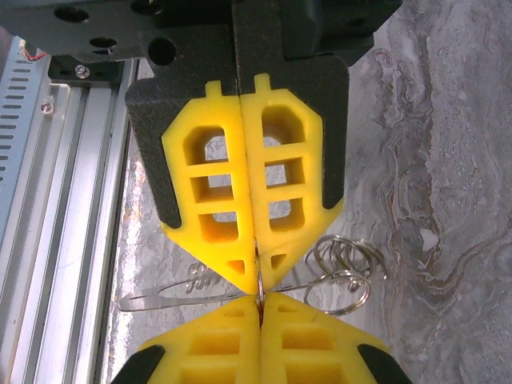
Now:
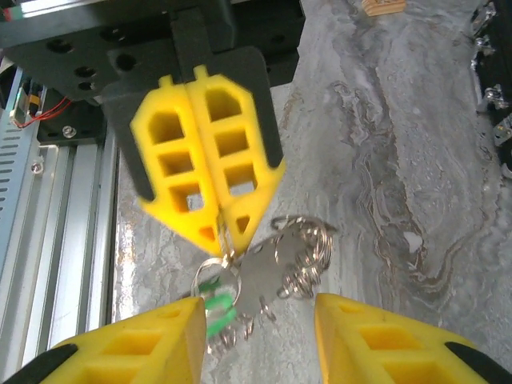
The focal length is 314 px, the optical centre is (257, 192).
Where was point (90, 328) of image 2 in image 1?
[91, 280]
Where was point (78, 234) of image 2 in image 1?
[86, 184]
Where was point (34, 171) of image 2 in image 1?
[43, 111]
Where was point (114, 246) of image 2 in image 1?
[121, 202]
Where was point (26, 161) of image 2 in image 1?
[36, 100]
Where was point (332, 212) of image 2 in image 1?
[349, 197]
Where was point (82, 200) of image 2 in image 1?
[92, 149]
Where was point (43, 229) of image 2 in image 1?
[51, 174]
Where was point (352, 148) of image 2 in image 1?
[383, 129]
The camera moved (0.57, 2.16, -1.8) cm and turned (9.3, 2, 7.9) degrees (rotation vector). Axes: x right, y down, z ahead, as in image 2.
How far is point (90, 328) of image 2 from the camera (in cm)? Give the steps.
In image 1: (91, 280)
Lens distortion: small
Without the rotation = (91, 280) rotated by (-9.3, -2, -7.9) degrees = (83, 366)
Parallax in y = 366 - 328 = 38 px
Pixels from centre = 366 - 192 = 174 px
Depth = (focal length · move down - pixels from centre · move ahead) / parallax = (314 · 2.16 - 174 · (-1.8)) / 38 = (678.24 - (-313.2)) / 38 = 991.44 / 38 = 26.1 cm
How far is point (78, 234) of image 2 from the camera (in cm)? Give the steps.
In image 1: (86, 184)
Lens distortion: small
Without the rotation = (86, 184) rotated by (-9.3, -2, -7.9) degrees = (73, 261)
Parallax in y = 261 - 234 = 27 px
Pixels from centre = 261 - 192 = 69 px
Depth = (focal length · move down - pixels from centre · move ahead) / parallax = (314 · 2.16 - 69 · (-1.8)) / 27 = (678.24 - (-124.2)) / 27 = 802.44 / 27 = 29.7 cm
